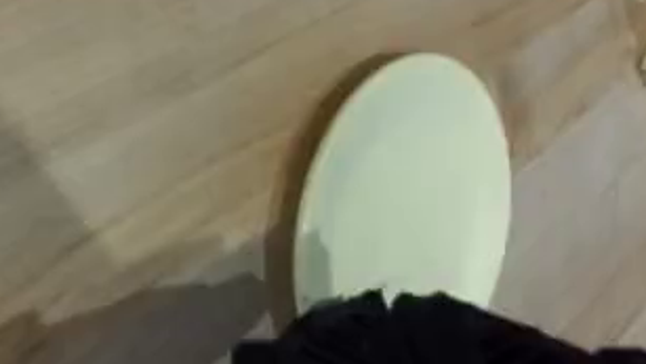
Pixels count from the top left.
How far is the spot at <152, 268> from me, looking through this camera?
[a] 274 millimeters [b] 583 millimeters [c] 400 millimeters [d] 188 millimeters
d
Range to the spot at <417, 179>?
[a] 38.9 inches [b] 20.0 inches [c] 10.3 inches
c
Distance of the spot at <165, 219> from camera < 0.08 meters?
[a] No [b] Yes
a
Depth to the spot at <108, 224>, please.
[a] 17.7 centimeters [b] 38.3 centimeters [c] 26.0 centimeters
a
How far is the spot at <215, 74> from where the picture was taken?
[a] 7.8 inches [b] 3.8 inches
a
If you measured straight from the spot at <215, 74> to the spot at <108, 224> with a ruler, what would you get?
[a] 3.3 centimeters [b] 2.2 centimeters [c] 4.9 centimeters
c
